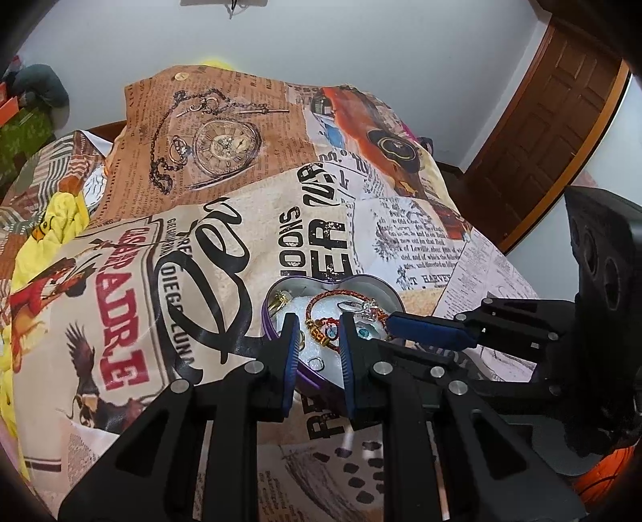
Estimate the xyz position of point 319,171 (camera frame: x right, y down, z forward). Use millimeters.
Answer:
(-2, -116, 315)

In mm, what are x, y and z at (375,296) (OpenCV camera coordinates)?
(41, 29, 183)

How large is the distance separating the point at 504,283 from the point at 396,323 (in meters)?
0.24

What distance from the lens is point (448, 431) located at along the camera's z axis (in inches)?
2.08

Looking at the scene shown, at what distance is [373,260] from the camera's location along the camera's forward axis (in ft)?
0.80

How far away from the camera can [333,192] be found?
288 mm

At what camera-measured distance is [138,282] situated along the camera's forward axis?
0.15m

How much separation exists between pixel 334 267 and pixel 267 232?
0.244 ft

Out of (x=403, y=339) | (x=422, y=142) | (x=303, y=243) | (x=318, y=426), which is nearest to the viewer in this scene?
(x=318, y=426)

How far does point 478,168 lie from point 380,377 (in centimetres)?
224.8

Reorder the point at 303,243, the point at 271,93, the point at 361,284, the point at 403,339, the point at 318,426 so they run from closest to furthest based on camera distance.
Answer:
the point at 318,426 → the point at 403,339 → the point at 361,284 → the point at 303,243 → the point at 271,93

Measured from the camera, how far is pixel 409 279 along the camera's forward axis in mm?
238

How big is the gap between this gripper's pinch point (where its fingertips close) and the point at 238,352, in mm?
73

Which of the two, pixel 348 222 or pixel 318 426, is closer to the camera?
pixel 318 426

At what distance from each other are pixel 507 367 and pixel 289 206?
0.954 feet

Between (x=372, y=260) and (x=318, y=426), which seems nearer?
(x=318, y=426)

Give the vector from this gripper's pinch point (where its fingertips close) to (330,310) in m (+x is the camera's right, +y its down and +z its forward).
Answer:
(0.006, 0.002, 0.041)

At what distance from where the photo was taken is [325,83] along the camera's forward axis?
111.4cm

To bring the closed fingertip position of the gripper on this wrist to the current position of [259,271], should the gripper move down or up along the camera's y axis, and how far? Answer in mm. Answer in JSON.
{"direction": "up", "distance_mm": 24}

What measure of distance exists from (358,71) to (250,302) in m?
1.43

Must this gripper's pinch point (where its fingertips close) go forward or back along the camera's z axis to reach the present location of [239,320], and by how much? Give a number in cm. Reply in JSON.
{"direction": "forward", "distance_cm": 4.6}

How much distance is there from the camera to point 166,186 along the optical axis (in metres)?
0.34

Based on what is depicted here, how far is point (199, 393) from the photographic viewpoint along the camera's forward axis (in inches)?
2.58

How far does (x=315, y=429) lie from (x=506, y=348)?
127mm

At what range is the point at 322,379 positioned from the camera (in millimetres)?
132

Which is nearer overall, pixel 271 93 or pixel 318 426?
pixel 318 426

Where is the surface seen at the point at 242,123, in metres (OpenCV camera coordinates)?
(-0.153, -0.261, 0.409)
